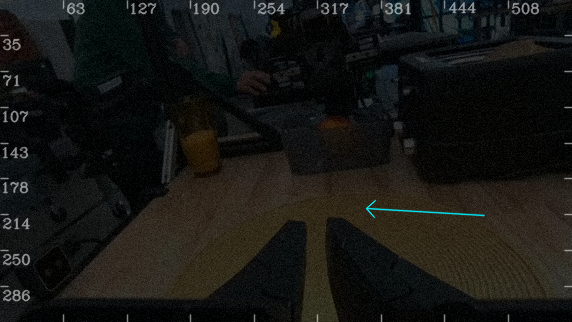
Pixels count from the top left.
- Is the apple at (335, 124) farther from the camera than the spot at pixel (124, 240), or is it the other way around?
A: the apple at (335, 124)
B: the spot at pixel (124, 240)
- A
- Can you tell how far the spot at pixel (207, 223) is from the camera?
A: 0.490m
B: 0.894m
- A
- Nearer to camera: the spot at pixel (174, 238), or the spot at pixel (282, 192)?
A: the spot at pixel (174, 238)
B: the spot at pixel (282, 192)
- A
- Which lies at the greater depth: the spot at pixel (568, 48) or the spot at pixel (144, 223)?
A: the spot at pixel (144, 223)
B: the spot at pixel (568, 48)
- A
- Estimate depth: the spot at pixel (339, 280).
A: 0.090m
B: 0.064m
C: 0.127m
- A
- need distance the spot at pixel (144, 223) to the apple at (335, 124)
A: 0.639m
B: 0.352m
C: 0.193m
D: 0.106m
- B
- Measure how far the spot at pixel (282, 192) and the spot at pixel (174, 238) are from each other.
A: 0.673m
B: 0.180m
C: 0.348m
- B
